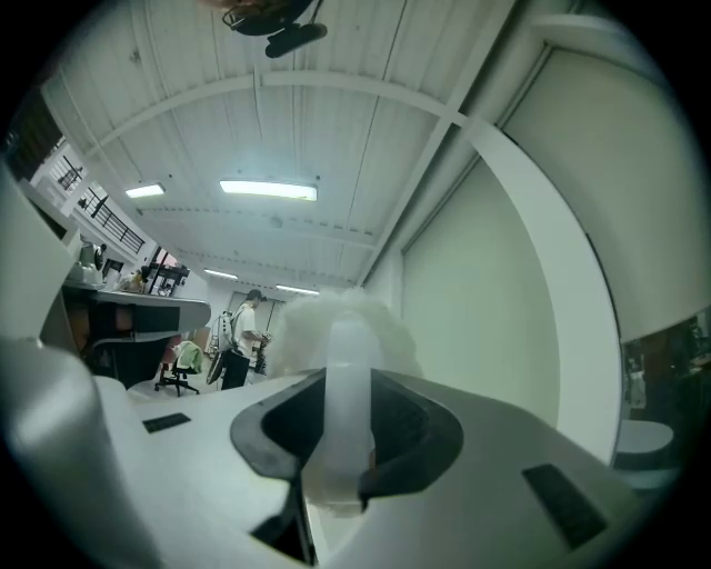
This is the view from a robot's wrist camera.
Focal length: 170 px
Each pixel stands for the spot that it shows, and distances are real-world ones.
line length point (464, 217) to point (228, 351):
2.85m.
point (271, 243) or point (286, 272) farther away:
Point (286, 272).
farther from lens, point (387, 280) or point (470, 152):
Point (387, 280).
